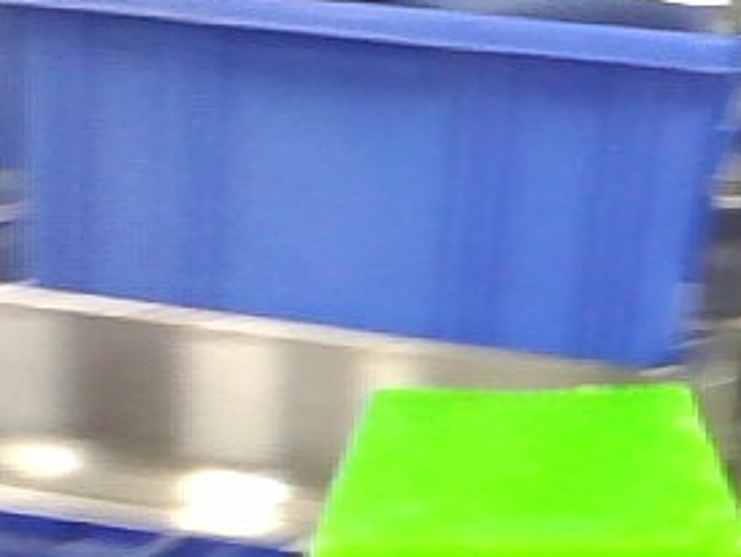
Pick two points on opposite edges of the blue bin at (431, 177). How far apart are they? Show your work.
True span ≈ 34.3 cm
Edges: (27, 141), (706, 203)
Span in the image = √((706 - 27)² + (203 - 141)²) = 682 px
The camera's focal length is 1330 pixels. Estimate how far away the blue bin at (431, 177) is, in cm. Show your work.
Distance = focal length × true span / span in the image = 1330 × 34.3 / 682 = 66.9 cm
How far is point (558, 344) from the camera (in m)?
0.625
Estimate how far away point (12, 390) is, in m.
0.650
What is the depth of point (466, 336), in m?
0.596
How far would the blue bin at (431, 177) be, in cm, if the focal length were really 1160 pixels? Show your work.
Distance = focal length × true span / span in the image = 1160 × 34.3 / 682 = 58.3 cm
